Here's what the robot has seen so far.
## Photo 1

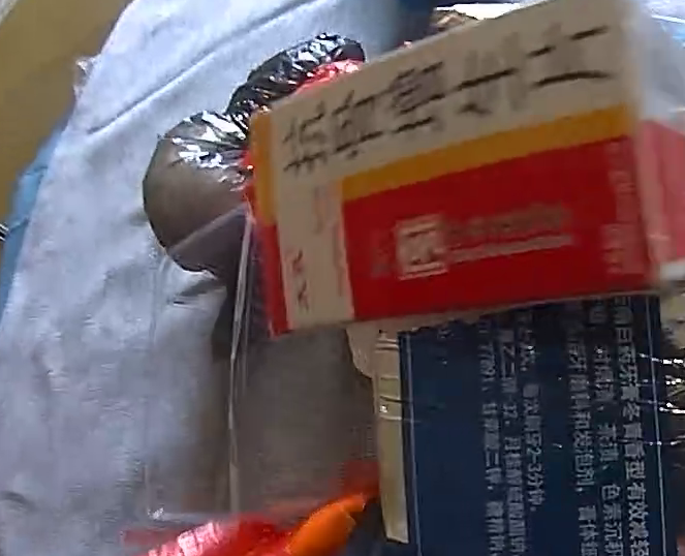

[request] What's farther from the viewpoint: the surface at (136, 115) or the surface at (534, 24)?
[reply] surface at (136, 115)
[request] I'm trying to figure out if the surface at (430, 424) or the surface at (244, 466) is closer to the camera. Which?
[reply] surface at (430, 424)
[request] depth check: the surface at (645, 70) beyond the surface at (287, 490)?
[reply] No.
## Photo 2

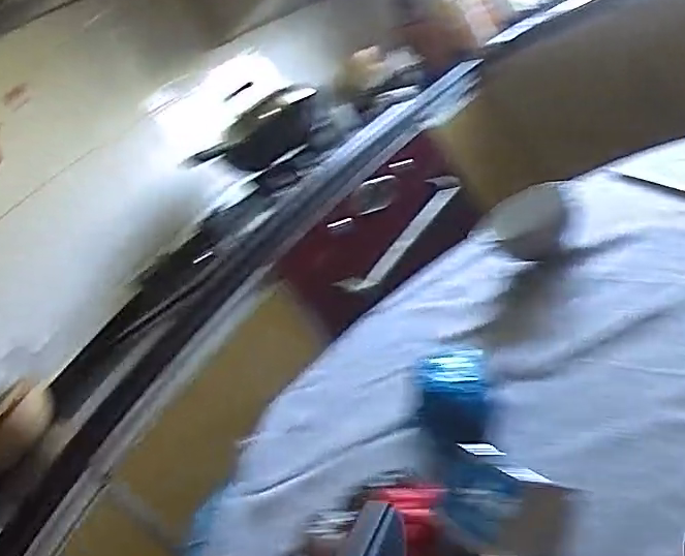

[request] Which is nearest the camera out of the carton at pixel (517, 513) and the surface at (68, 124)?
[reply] carton at pixel (517, 513)
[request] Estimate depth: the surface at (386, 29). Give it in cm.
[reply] 229.2
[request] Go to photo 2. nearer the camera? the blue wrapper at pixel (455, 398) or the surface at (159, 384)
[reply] blue wrapper at pixel (455, 398)
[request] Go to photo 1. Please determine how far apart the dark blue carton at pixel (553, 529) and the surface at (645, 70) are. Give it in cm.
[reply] 7.0
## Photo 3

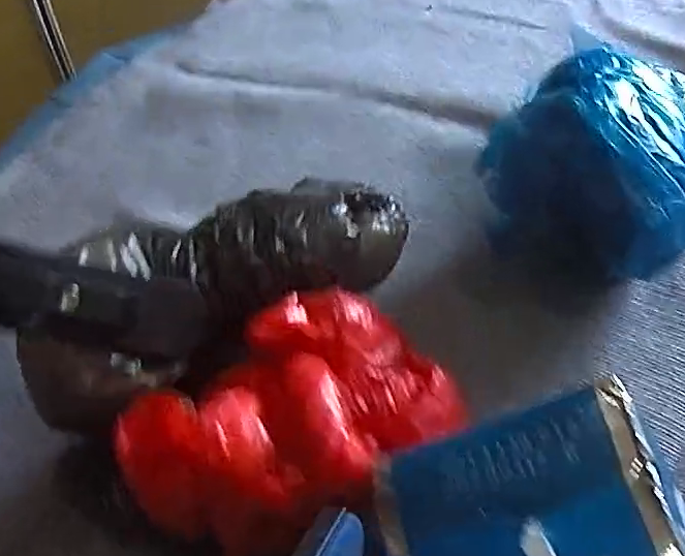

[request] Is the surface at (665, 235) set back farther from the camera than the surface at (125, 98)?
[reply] No.
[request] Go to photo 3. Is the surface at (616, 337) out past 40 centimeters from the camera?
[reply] No.
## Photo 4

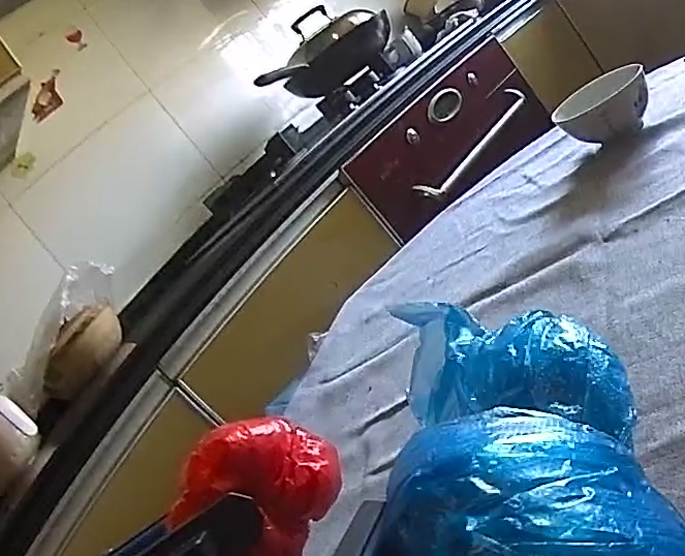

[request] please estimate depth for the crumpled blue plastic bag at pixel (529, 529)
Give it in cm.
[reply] 9.2
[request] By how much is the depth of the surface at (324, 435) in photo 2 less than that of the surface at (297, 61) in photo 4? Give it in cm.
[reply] 80.5
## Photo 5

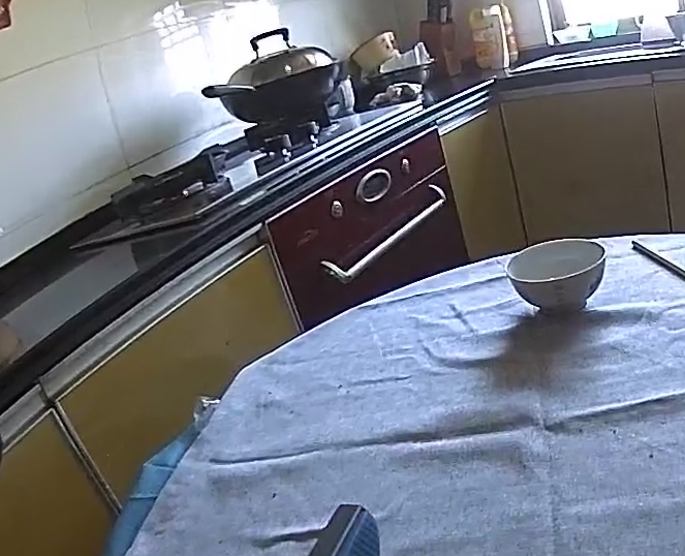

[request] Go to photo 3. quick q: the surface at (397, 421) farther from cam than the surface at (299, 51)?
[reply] No.
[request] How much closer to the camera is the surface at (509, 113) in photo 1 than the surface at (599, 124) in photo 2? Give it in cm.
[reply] 146.1
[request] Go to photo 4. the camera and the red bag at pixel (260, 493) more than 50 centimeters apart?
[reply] No.
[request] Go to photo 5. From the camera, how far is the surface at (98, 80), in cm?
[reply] 134.2
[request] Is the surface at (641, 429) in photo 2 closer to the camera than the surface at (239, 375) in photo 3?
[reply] No.
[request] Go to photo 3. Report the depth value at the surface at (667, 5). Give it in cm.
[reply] 33.7
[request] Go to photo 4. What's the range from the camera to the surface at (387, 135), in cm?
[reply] 108.2
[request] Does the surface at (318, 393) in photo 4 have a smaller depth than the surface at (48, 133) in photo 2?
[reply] Yes.
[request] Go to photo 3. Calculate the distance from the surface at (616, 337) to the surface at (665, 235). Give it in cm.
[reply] 3.7
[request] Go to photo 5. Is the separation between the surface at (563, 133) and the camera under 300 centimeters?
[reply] Yes.
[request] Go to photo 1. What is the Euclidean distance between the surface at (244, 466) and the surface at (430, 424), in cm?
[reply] 12.6
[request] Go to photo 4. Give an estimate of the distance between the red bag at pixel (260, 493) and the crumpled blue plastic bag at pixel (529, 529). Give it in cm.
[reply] 13.2
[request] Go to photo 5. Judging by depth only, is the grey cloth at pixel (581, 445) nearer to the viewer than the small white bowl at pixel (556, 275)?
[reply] Yes.
